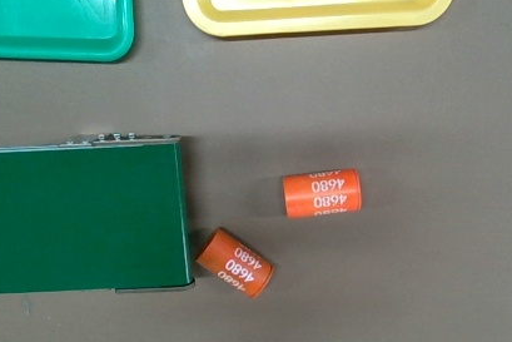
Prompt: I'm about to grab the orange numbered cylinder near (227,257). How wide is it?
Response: 0.045 m

